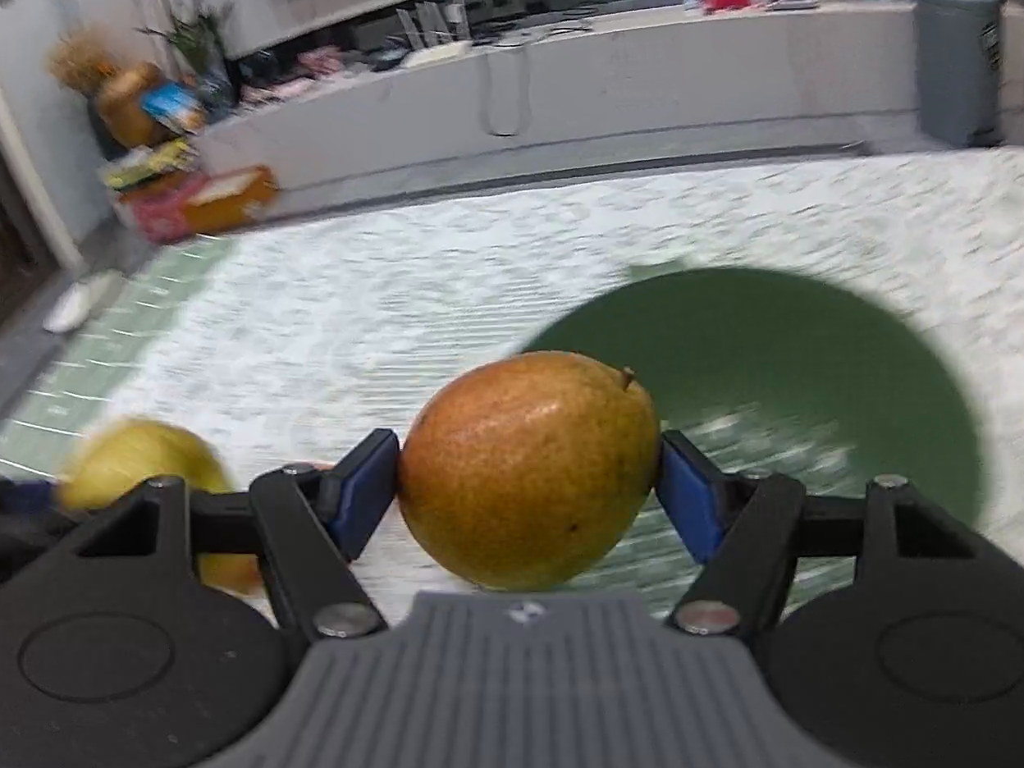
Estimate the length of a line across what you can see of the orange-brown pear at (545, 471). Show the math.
Physical span ≈ 5.6 cm
Edges: (398, 471), (658, 471)
Apparent span = 658 − 398 = 260 px
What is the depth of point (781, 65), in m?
1.502
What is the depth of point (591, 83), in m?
1.652
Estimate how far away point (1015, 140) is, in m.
1.210
